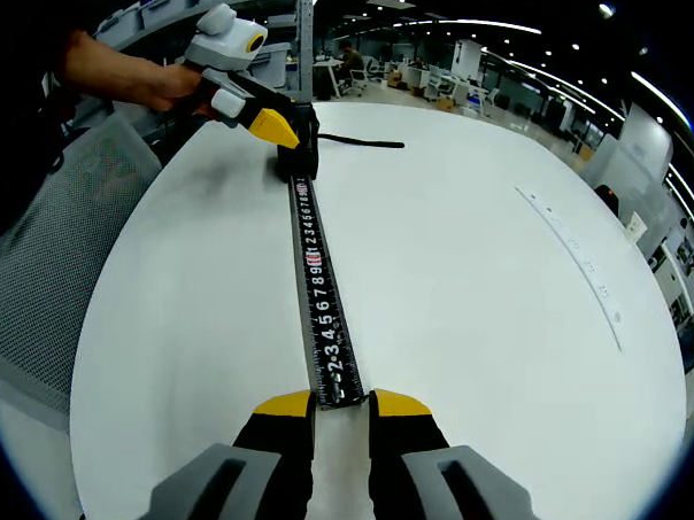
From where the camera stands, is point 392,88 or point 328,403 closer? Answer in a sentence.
Point 328,403 is closer.

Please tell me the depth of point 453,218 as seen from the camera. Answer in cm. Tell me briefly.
23.8cm, roughly.

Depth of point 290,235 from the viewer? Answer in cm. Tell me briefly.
Estimated at 20.5cm.

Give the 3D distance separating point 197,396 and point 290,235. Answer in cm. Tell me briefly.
roughly 14.7cm

